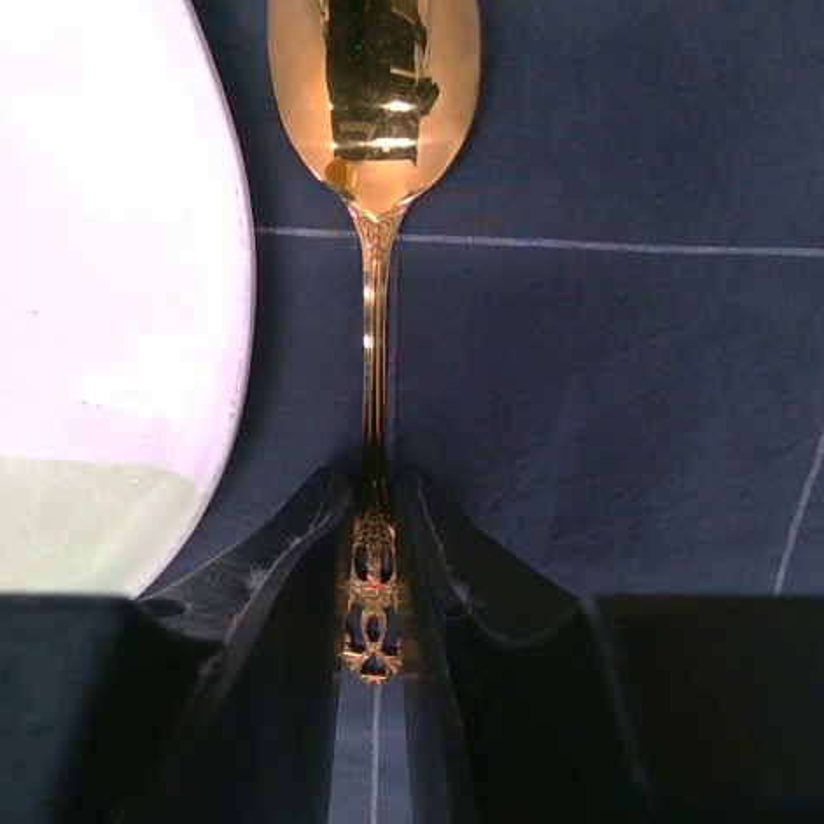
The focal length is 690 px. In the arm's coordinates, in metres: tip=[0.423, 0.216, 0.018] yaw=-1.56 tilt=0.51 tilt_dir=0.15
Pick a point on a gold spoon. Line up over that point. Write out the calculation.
Gold spoon: at (373, 62)
Where the gripper would land: (374, 484)
Offset right in the image ≈ 0.001 m
Offset up in the image ≈ 0.083 m
Image right, in the arm's axes = (cos(yaw), sin(yaw)) = (cos(-1.56), sin(-1.56)) = (0.011, -1.000)
Image up, in the arm's axes = (-sin(yaw), cos(yaw)) = (1.000, 0.011)
Move = offset right × image right + offset up × image up = 0.001 × (0.011, -1.000) + 0.083 × (1.000, 0.011) = (0.083, 0.000) m
Target = tip + move = (0.423, 0.216) + (0.083, 0.000) = (0.506, 0.216) m
Distance to move = √(0.083² + 0.000²) = 0.083 m
Lined up before the move (within 0.02 m)? 0.083 ≥ 0.02, so no
